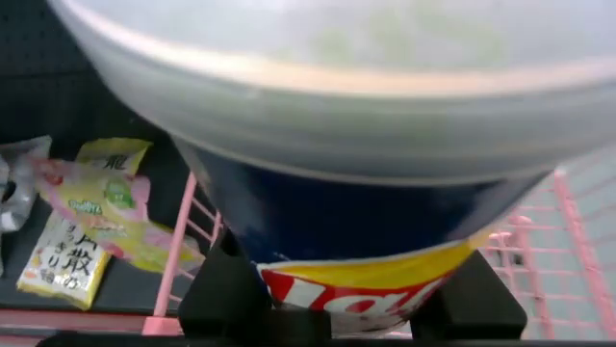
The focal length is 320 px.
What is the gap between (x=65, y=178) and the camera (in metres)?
0.341

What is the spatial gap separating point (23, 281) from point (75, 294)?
85 millimetres

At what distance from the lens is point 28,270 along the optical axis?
0.464 m

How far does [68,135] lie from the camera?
57.6cm

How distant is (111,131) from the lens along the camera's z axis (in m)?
0.555

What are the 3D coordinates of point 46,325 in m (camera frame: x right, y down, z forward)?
(-0.380, 0.219, 0.462)

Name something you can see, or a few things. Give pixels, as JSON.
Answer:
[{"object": "can", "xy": [337, 222]}]

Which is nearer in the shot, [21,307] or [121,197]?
[121,197]

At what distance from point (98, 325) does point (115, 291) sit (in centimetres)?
4.6

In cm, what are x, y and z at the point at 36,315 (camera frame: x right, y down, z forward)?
(-39.4, 20.4, 46.0)

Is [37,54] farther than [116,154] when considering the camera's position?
No

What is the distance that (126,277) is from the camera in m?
0.461

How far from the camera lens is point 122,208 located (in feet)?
1.057

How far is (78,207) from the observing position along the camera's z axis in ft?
1.156

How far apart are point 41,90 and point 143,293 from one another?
34.7cm

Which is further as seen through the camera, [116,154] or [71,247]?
[116,154]

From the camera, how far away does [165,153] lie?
55.5cm

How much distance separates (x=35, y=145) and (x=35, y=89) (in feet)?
0.479
